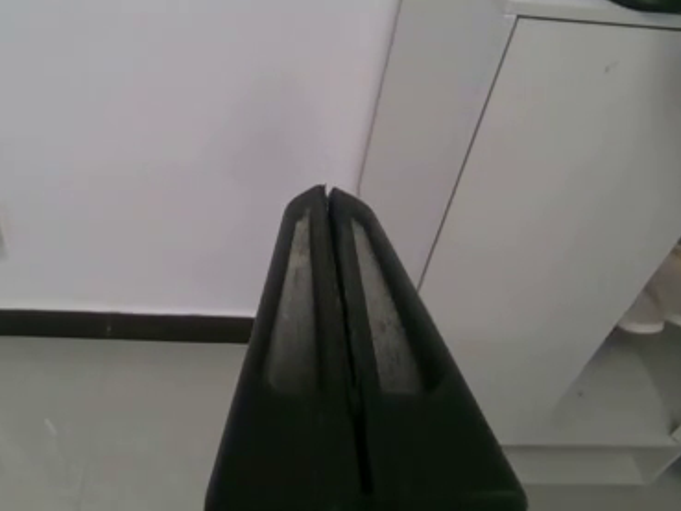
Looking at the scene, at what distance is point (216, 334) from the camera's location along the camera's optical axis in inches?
34.78

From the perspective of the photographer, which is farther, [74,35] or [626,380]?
[626,380]

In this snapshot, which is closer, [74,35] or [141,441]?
[74,35]

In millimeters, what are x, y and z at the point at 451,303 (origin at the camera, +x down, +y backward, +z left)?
(41, -535, -93)

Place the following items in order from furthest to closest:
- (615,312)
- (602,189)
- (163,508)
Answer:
1. (163,508)
2. (615,312)
3. (602,189)

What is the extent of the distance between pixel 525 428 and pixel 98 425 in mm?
540

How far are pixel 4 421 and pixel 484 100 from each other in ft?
2.377

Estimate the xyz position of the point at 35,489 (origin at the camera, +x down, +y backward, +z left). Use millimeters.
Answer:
(291, -717, 378)

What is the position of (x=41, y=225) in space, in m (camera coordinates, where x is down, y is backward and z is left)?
(-0.037, -0.712, 0.373)

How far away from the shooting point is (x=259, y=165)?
0.692 m

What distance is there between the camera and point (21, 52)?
55.9 cm

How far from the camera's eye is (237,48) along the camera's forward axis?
0.592m

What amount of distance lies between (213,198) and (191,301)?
0.190 metres

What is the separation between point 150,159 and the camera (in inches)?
26.19

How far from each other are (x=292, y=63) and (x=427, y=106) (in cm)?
18.5

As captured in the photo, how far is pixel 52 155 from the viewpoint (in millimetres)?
645

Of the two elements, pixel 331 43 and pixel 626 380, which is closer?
pixel 331 43

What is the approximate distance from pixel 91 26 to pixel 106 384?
1.608ft

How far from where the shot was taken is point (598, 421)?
0.802 m

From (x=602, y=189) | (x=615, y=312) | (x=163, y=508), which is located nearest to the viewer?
(x=602, y=189)

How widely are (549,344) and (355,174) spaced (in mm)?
282

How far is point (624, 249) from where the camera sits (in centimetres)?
51.8

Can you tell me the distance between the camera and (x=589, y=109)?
1.339 ft
